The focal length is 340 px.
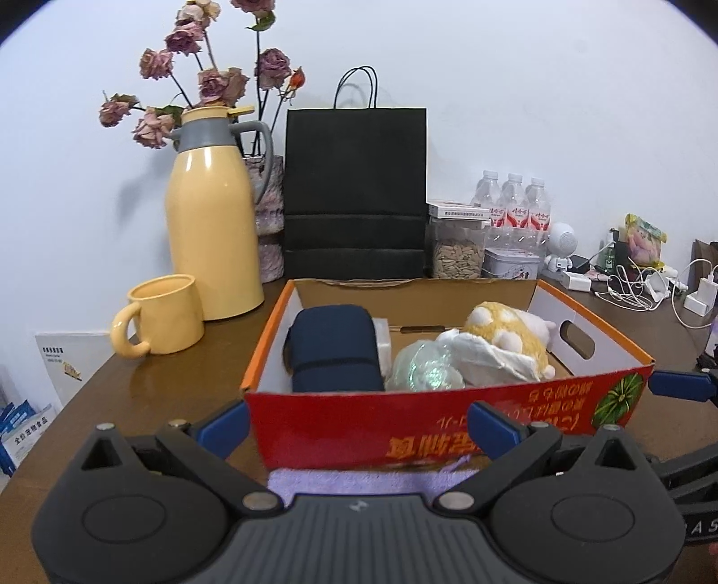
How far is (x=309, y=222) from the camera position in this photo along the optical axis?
56.8 centimetres

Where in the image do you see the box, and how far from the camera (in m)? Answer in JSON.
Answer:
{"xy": [449, 431], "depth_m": 0.202}

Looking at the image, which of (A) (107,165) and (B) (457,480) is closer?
(B) (457,480)

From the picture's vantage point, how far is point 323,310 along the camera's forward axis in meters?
0.29

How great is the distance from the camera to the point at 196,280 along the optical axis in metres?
0.42

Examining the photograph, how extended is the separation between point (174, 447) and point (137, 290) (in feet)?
1.27

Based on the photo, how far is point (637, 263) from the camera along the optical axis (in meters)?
0.67

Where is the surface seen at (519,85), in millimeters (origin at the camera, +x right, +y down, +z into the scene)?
(362, -540, 545)

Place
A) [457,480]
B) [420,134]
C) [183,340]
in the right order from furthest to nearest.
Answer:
[420,134] → [183,340] → [457,480]

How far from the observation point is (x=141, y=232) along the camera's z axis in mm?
647

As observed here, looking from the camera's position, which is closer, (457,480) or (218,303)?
(457,480)

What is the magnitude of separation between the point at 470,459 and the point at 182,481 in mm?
208

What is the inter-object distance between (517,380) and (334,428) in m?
0.14

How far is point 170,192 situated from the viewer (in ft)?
1.26

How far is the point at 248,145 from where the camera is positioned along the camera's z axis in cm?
54.2

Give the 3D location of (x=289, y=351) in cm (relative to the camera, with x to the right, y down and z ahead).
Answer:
(-5.9, 2.2, 27.7)

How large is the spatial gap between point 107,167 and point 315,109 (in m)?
0.54

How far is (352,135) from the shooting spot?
0.51 m

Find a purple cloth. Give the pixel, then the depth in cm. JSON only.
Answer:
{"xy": [359, 483], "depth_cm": 20.1}
